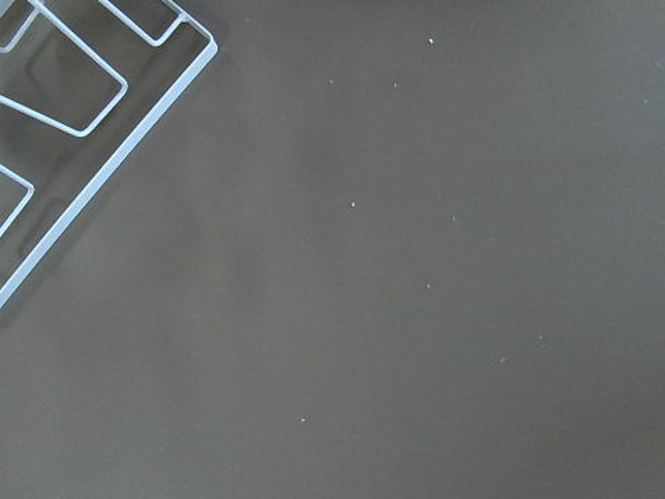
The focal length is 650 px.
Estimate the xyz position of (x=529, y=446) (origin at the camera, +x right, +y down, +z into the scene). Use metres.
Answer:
(0.113, 0.114, 0.380)

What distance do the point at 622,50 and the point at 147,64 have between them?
11.37 inches

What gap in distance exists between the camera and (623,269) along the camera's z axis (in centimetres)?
38.7

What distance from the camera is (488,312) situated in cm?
38.7

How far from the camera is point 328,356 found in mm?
387

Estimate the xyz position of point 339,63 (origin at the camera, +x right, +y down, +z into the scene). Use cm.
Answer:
(0.4, -11.5, 40.2)

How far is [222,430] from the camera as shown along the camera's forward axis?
0.385m

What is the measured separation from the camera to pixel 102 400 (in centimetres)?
38.9

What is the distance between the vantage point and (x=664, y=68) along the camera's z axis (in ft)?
1.300

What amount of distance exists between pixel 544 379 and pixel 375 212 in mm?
138

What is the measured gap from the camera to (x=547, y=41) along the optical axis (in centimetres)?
40.0

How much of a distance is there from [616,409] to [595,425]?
0.050ft

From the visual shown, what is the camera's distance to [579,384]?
1.254 feet

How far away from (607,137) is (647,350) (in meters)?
0.126

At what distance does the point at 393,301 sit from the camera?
0.389m

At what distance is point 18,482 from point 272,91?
288mm

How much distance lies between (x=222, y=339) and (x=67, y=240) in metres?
0.116

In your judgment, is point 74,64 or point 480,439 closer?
point 480,439

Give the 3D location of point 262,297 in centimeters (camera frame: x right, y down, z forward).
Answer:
(-4.2, 2.9, 39.1)
